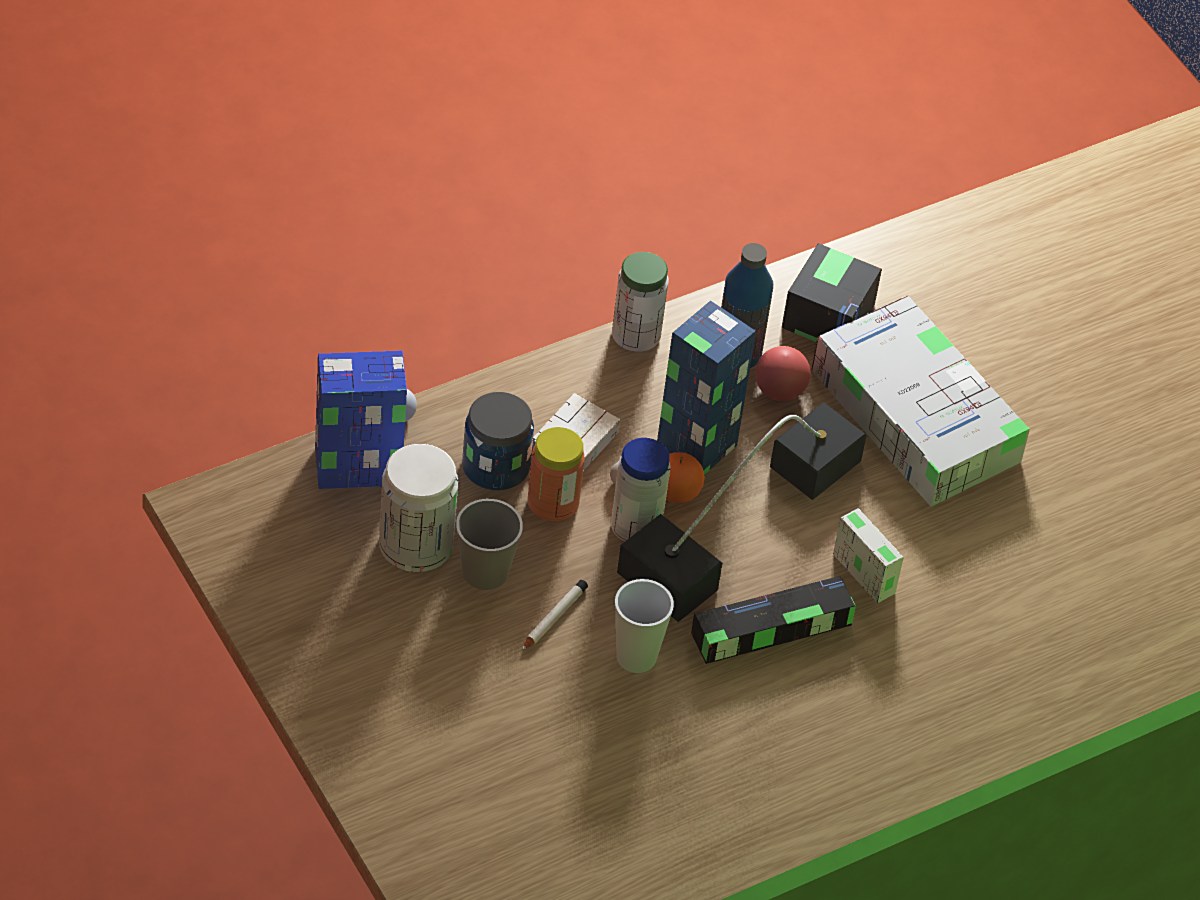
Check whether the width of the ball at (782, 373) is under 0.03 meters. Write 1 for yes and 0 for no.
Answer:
0
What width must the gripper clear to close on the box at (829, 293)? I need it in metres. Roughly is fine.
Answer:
0.1 meters
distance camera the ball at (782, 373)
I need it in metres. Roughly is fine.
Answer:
4.5 meters
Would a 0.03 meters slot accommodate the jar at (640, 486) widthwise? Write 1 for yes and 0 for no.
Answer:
0
